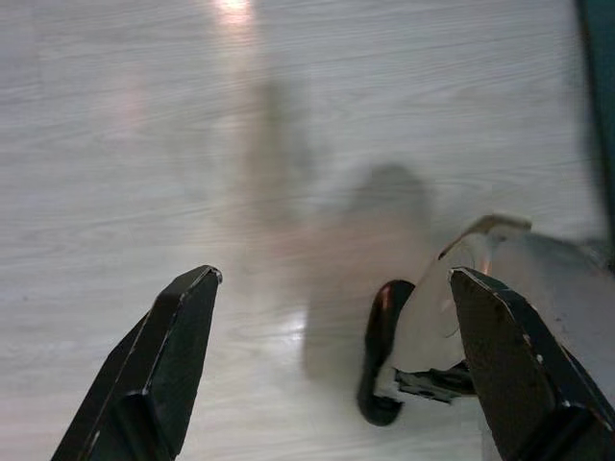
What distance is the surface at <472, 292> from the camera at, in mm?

roughly 100 millimetres

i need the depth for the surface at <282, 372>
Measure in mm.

roughly 534 millimetres

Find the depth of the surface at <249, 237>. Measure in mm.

roughly 540 millimetres

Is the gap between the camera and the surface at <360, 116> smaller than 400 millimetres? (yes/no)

no

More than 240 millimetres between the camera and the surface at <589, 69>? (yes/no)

yes

